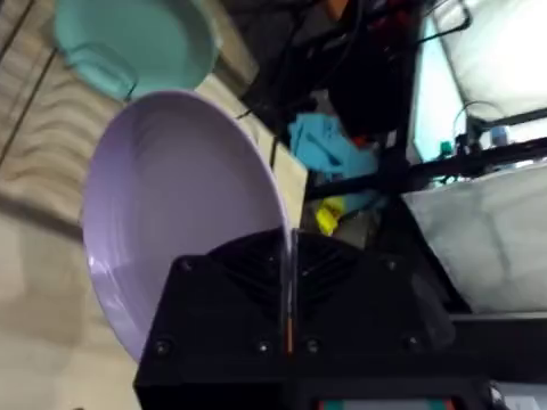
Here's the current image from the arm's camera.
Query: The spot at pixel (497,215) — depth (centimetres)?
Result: That's 117.4 centimetres.
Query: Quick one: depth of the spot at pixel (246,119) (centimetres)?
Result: I'd say 77.7 centimetres.
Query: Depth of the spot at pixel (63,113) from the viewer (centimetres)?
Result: It's 48.9 centimetres away.
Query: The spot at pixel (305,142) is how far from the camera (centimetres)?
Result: Approximately 148.9 centimetres.
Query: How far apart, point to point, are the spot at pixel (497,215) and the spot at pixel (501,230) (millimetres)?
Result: Roughly 57 millimetres in a straight line.
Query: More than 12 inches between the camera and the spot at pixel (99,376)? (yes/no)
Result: Yes.
